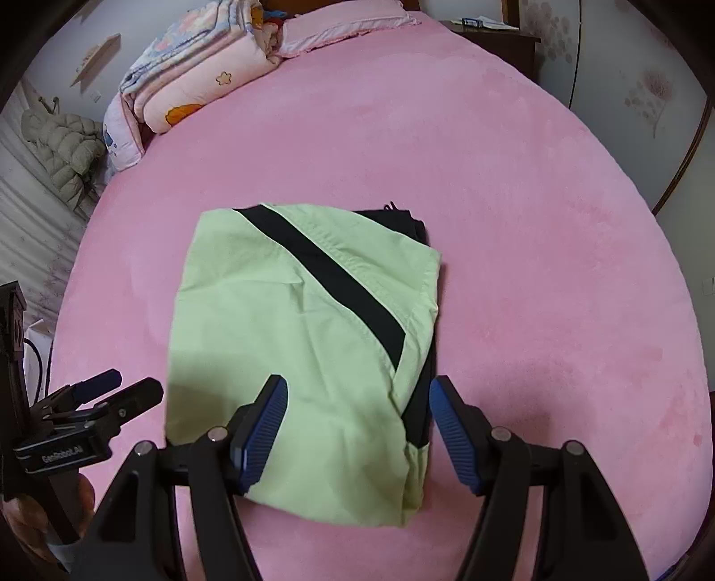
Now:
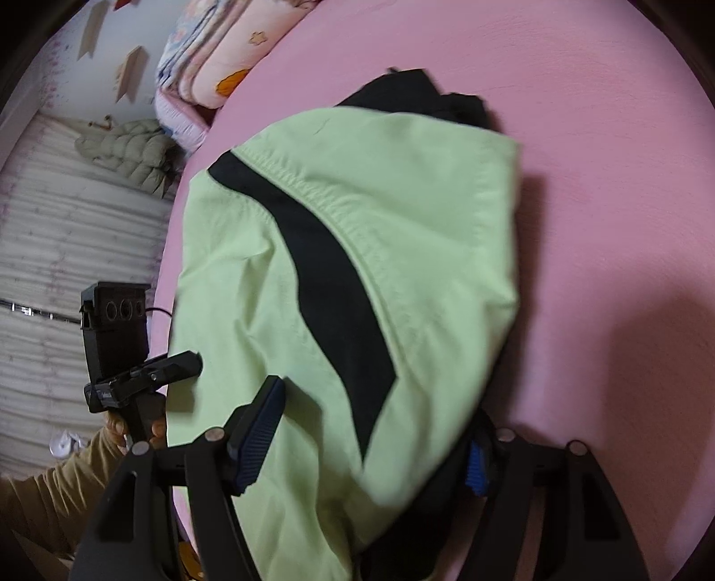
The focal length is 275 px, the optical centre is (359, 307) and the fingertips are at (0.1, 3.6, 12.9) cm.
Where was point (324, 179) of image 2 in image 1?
[352, 252]
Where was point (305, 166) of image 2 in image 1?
[343, 243]
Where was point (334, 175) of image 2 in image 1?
[361, 253]
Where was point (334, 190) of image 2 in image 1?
[356, 259]
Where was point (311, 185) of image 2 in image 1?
[342, 253]
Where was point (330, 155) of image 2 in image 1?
[361, 242]
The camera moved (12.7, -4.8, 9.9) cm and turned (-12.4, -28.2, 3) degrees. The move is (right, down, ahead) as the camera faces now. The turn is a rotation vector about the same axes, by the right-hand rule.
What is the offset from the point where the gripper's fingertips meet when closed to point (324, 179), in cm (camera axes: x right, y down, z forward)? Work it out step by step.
Match in image 1: (352, 252)
Lens distortion: small
With the camera's turn undone = (352, 252) rotated by (12.4, 28.2, -3) degrees = (498, 170)
Disparity in x = 498 - 324 = 174 px
Pixels from centre = 498 - 359 = 139 px
Depth = (focal length * move right - pixels from centre * move ahead) / disparity = (275 * 12.7 - 139 * 9.9) / 174 = (3492.5 - 1376.1) / 174 = 2116.4 / 174 = 12.2 cm
Right of the camera ≈ -1.7 cm
Down from the camera ≈ -6.2 cm
Offset = (right, down, depth) - fingertips = (-1.7, -6.2, 12.2) - (0.1, 3.6, 12.9) = (-1.8, -9.8, -0.7) cm
Between the fingers? no
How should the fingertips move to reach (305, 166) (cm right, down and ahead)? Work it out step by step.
Match in image 1: (343, 243)
Lens distortion: noticeable, but triangulation still works here
With the camera's turn undone = (343, 243) rotated by (12.4, 28.2, -3) degrees = (486, 161)
Disparity in x = 486 - 305 = 181 px
Pixels from centre = 486 - 359 = 127 px
Depth = (focal length * move right - pixels from centre * move ahead) / disparity = (275 * 12.7 - 127 * 9.9) / 181 = (3492.5 - 1257.3) / 181 = 2235.2 / 181 = 12.3 cm
Right of the camera ≈ -2.7 cm
Down from the camera ≈ -7.1 cm
Offset = (right, down, depth) - fingertips = (-2.7, -7.1, 12.3) - (0.1, 3.6, 12.9) = (-2.8, -10.7, -0.6) cm
Between the fingers? no
